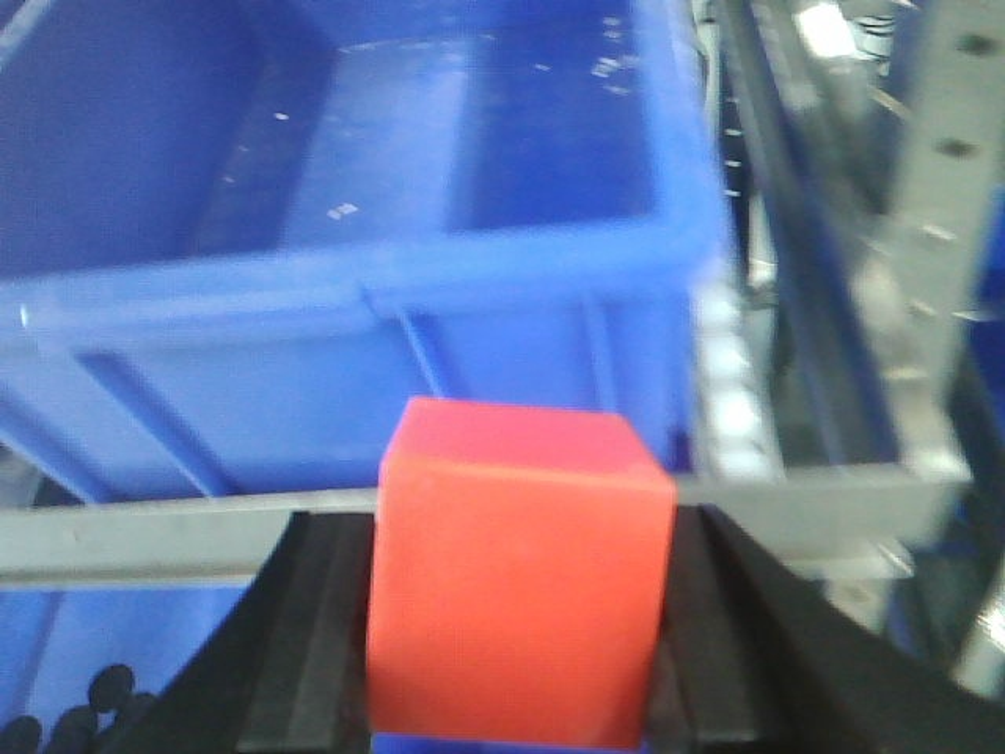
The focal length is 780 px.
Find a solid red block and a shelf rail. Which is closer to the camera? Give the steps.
Solid red block: pixel (518, 574), depth ≈ 8.7 cm
Shelf rail: pixel (159, 536), depth ≈ 41.7 cm
Comparison: 8.7 < 41.7
Closer: solid red block
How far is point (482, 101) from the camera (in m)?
0.615
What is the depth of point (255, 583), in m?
0.093
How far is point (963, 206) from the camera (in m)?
0.411
